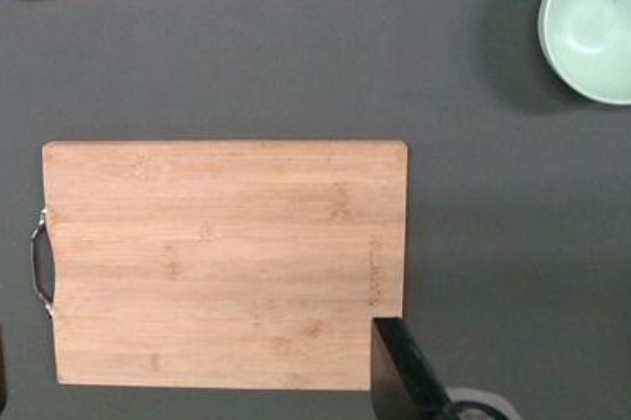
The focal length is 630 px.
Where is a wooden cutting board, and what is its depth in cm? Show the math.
Location: (221, 265)
Edges: (55, 265), (403, 265)
Size in the image = 403 − 55 = 348 px
Actual size ≈ 32.3 cm
Distance = focal length × actual size ÷ size in the image = 630 × 32.3 ÷ 348 = 58.5 cm
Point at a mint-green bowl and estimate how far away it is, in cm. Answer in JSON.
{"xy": [630, 10], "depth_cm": 53.4}
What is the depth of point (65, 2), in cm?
56.8
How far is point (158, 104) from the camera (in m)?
0.577
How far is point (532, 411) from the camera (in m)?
0.601
